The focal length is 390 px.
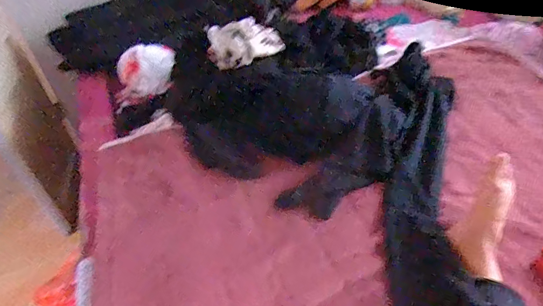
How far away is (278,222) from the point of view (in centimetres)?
81.3

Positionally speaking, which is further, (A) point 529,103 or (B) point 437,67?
(B) point 437,67

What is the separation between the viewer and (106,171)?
0.97m

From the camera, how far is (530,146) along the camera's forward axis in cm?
89.7

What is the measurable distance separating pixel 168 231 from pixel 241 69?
0.47 meters

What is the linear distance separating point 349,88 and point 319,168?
27.9 centimetres

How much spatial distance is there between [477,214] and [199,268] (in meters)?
0.50

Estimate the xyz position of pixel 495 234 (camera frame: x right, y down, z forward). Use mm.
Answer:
(381, 139, 658)

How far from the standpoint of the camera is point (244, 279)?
2.343 feet

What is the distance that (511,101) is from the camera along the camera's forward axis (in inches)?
40.59

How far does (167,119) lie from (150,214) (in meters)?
0.34

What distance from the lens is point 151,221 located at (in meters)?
0.80

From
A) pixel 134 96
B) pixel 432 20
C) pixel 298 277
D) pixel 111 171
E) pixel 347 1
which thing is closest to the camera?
pixel 298 277

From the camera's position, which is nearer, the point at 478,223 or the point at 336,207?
the point at 478,223

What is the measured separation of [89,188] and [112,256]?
27.3 centimetres

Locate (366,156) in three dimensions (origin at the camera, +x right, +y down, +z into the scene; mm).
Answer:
(220, 8, 897)

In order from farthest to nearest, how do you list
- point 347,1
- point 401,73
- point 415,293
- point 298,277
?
point 347,1
point 401,73
point 298,277
point 415,293

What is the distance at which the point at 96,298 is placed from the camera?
0.70 metres

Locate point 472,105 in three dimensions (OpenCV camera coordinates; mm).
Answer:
(538, -128, 1034)

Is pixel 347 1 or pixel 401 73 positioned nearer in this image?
pixel 401 73

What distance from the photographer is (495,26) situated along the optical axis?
1297 millimetres

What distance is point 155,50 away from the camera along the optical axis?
4.099 ft

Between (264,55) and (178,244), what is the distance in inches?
21.33
